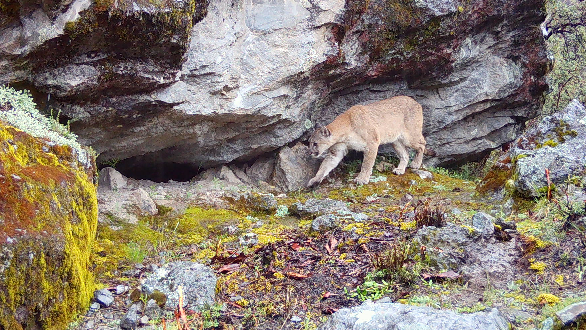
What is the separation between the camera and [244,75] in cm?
658

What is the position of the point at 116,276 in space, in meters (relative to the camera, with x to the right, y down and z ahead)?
(-1.55, 0.98, 3.89)

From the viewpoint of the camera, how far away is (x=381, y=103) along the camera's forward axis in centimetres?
887

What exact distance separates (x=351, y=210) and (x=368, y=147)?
2.74 metres

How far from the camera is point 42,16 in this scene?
442 cm

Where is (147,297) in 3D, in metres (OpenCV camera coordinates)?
(-1.07, 0.98, 3.27)

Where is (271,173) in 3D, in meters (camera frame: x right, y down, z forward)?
(-0.41, 0.17, 8.51)

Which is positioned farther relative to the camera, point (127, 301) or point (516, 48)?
point (516, 48)

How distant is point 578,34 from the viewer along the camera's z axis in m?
11.1

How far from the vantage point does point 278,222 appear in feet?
19.6

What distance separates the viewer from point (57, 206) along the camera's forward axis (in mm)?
3220

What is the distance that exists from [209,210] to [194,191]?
3.43ft

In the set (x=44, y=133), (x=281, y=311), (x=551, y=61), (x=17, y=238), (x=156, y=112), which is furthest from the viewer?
(x=551, y=61)

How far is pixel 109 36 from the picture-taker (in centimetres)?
481

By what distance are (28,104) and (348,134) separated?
222 inches

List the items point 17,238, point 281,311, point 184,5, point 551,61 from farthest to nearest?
point 551,61, point 184,5, point 281,311, point 17,238

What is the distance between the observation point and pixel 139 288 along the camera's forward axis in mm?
3460

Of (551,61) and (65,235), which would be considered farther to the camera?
(551,61)

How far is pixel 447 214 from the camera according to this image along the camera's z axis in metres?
5.20

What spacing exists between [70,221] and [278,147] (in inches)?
208

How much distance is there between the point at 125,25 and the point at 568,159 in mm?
4970

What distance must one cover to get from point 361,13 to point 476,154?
4944 mm
